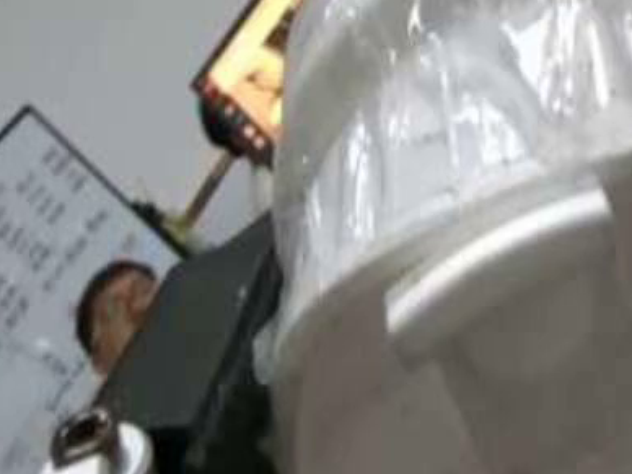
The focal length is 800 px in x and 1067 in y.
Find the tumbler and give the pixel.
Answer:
(564, 267)

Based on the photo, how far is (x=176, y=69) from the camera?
312.0cm

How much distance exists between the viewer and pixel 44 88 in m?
2.844

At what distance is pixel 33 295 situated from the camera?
258.5 centimetres

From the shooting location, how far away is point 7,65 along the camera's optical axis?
281.1 cm

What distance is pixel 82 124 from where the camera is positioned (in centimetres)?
285.1

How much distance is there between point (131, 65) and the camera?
3.030 metres

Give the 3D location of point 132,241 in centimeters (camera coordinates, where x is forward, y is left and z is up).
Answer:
(278.9, 57.6, -0.6)

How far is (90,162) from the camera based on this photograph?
9.236 ft

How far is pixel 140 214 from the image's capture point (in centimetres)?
283.7
